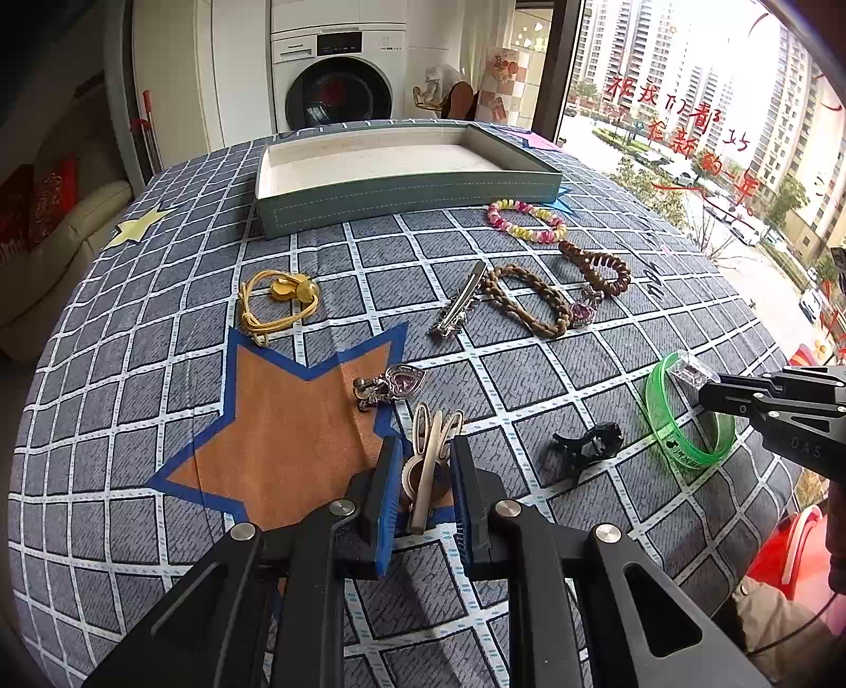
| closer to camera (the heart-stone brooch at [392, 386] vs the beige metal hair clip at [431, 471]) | the beige metal hair clip |
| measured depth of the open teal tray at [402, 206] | 25.1 centimeters |
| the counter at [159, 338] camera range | 15.9 centimeters |
